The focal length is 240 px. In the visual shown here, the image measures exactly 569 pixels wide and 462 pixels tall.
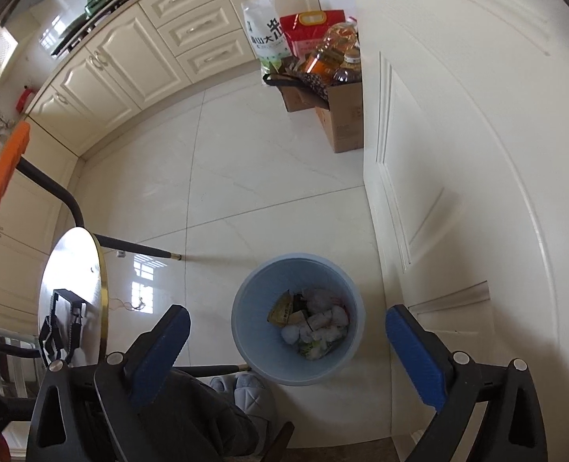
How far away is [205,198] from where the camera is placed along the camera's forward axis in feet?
3.071

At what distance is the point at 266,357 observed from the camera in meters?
0.469

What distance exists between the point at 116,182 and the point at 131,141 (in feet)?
1.066

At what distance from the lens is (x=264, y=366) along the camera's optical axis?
0.421 metres

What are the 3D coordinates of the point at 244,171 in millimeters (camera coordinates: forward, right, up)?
(930, -156, 234)

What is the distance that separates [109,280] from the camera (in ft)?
3.093

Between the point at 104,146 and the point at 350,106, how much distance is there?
1844 millimetres

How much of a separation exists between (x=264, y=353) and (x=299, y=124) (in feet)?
2.821

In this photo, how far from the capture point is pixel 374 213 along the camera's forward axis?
2.192 ft

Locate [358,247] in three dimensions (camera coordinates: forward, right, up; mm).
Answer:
(713, 224, -49)

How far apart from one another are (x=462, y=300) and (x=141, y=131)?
1759 mm

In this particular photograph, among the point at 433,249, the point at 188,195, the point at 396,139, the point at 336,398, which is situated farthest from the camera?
the point at 188,195

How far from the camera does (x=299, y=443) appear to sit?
52.5 cm

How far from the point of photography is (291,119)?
973mm

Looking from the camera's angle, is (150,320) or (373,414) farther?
(150,320)

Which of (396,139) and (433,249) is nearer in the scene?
(433,249)

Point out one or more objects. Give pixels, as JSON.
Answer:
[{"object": "round gold-rimmed stool", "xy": [71, 294]}]

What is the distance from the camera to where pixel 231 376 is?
0.633 m
